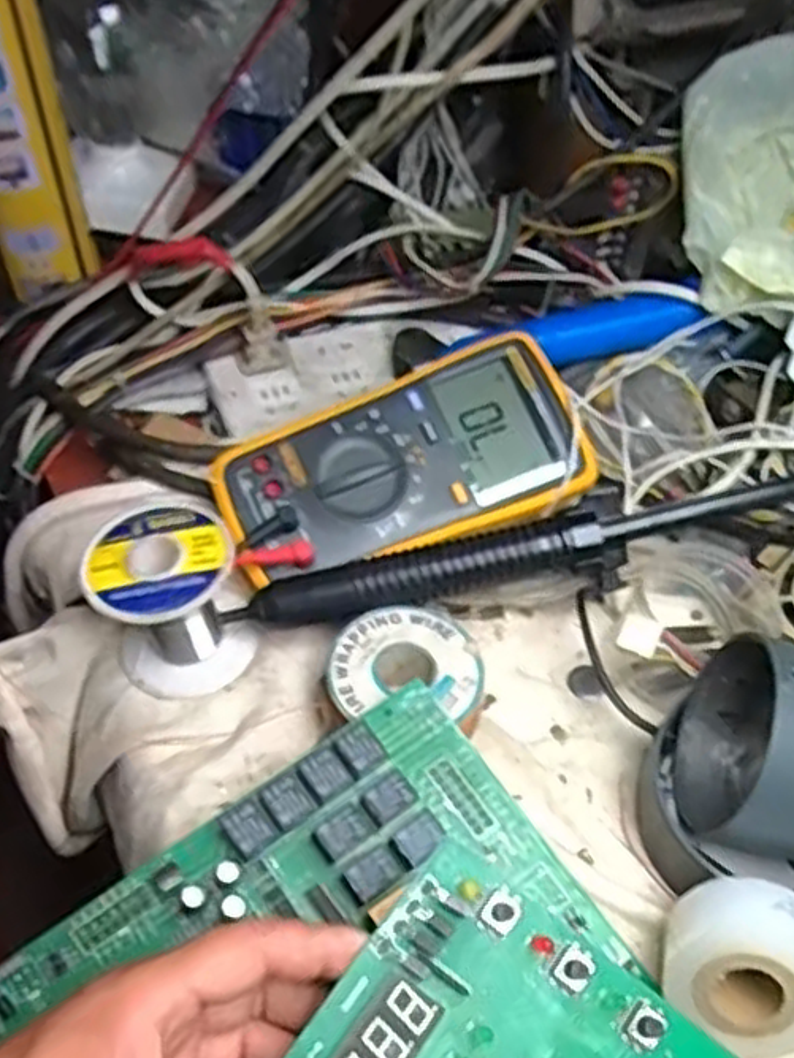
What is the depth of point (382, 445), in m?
0.467
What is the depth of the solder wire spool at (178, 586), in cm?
45.1
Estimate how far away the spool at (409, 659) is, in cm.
44.8
